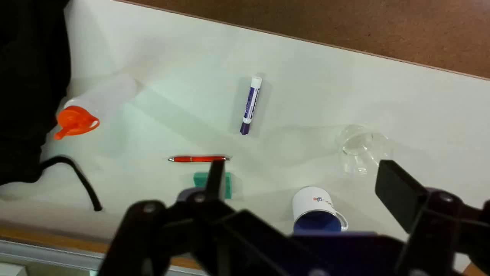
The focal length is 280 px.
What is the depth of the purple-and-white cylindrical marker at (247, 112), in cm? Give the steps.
Real size ≈ 11.9 cm
Endpoints: (242, 134), (257, 76)
Apparent size = √((257 − 242)² + (134 − 76)²) = 60 px
Distance from the camera = focal length × real size / apparent size = 280 × 11.9 / 60 = 55.5 cm
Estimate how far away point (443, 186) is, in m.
0.623
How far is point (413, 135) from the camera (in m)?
0.571
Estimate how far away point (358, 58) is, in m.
0.508
